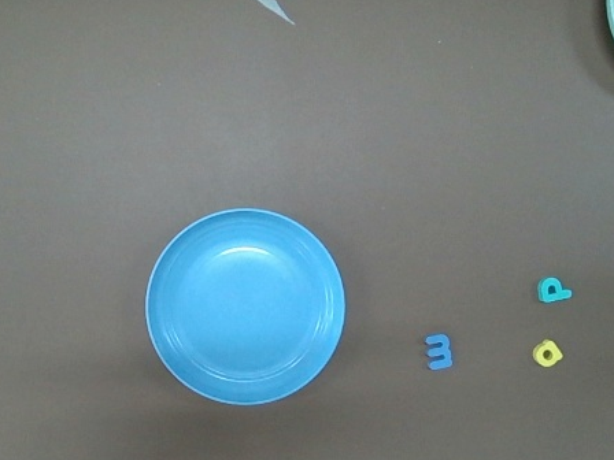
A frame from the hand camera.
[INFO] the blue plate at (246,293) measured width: 19.9cm
